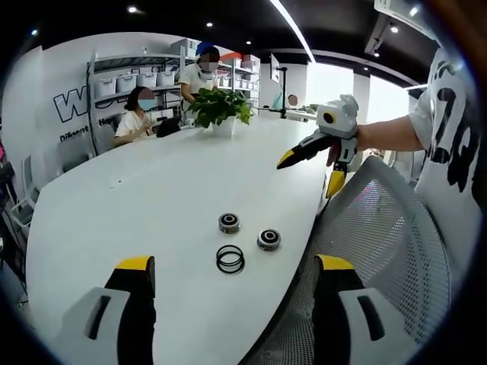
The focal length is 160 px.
So how far away from us is the wheel @ (229, 221) in this picture? Answer in a sentence. -> The depth is 30.1 centimetres.
Tell me how wide the wheel @ (229, 221) is. Answer in a sentence. -> I'd estimate 3.9 centimetres.
